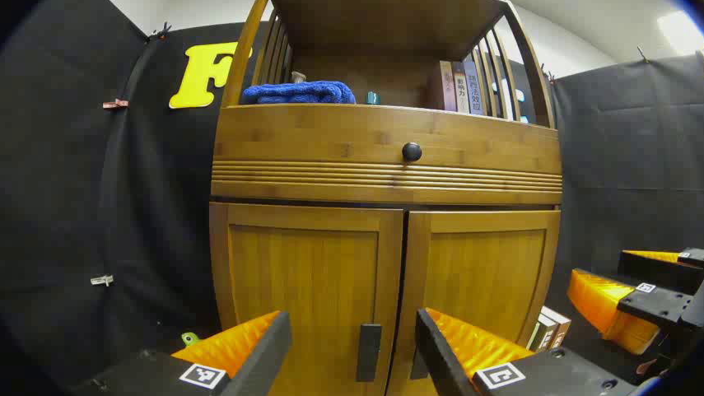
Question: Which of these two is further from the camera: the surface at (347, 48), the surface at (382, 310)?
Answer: That's the surface at (347, 48).

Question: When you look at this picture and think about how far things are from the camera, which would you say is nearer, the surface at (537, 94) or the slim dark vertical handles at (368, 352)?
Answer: the slim dark vertical handles at (368, 352)

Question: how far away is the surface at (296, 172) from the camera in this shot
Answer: Its depth is about 355 millimeters.

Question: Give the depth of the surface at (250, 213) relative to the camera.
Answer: Depth: 353 millimeters.

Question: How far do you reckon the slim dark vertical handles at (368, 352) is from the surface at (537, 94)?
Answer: The distance is about 602 millimeters.

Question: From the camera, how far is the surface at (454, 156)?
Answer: Roughly 356 millimeters from the viewpoint.

